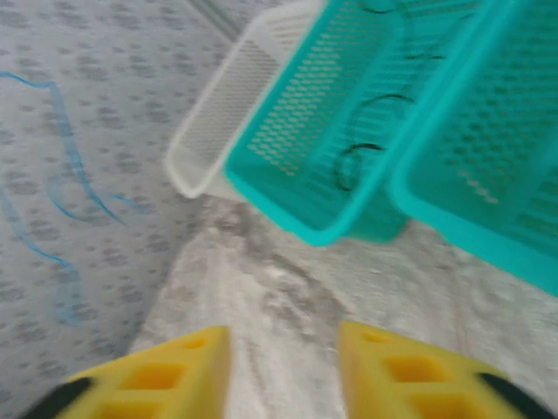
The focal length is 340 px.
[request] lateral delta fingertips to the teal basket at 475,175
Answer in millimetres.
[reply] About 150 millimetres to the right, I think.
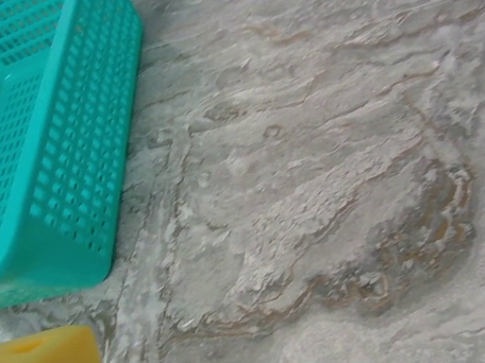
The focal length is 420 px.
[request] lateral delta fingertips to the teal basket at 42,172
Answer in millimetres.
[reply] About 147 millimetres to the left, I think.
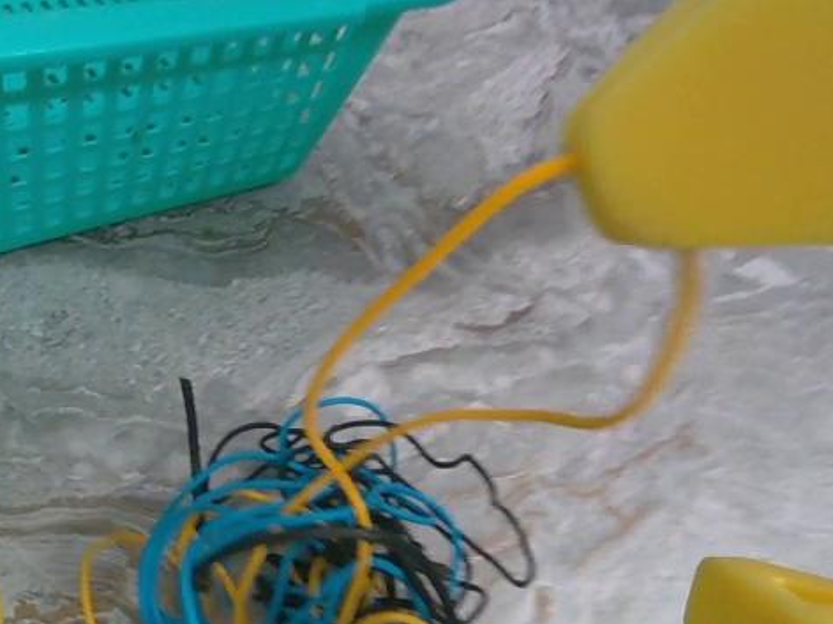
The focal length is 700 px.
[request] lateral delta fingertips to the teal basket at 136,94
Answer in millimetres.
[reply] About 60 millimetres to the left, I think.
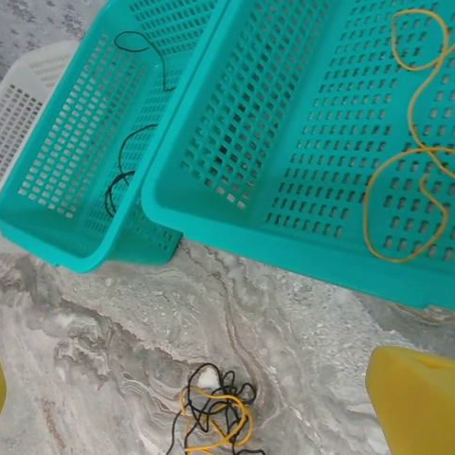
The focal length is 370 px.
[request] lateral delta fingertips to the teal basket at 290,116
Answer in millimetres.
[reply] About 104 millimetres to the right, I think.
